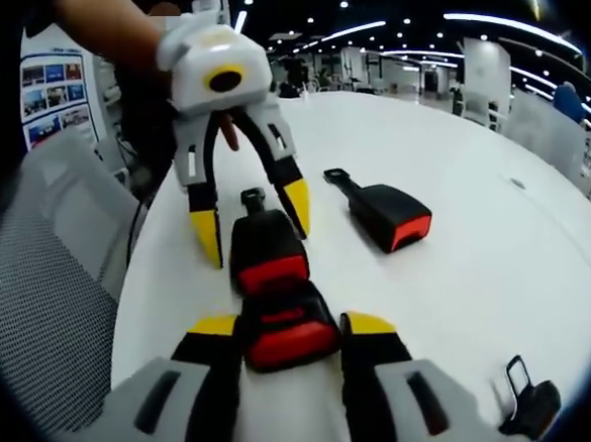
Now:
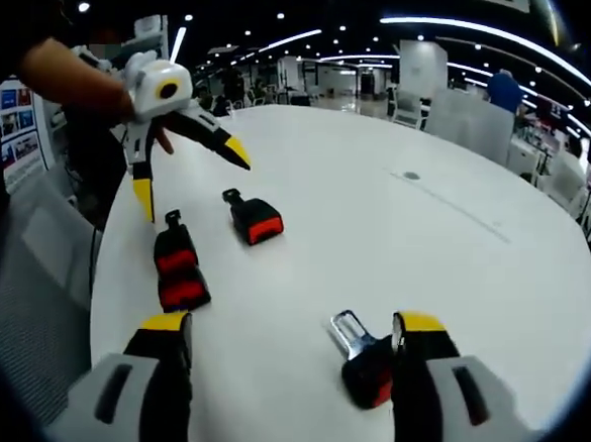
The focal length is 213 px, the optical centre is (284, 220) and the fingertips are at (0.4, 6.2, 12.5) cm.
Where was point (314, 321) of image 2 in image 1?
[483, 369]
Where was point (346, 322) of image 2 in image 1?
[516, 372]
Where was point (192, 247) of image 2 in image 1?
[301, 251]
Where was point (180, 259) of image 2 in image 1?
[281, 270]
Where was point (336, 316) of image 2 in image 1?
[509, 363]
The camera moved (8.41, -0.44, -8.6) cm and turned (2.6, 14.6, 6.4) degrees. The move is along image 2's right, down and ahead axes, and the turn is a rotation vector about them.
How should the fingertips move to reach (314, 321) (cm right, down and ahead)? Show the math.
In image 1: (483, 369)
Lens distortion: too large to triangulate
Depth by eye: about 17.3 cm
Right of the camera: about 2.6 cm
Down from the camera: about 9.0 cm
Offset = (right, down, depth) - fingertips = (2.6, 9.0, 17.3) - (0.4, 6.2, 12.5) = (2.2, 2.8, 4.8) cm
Would the fingertips close on that exact spot? no
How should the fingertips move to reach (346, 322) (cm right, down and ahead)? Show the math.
In image 1: (516, 372)
Lens distortion: too large to triangulate
Depth by eye: about 16.2 cm
Right of the camera: about 5.2 cm
Down from the camera: about 8.7 cm
Offset = (right, down, depth) - fingertips = (5.2, 8.7, 16.2) - (0.4, 6.2, 12.5) = (4.8, 2.5, 3.7) cm
Would the fingertips close on that exact spot? no
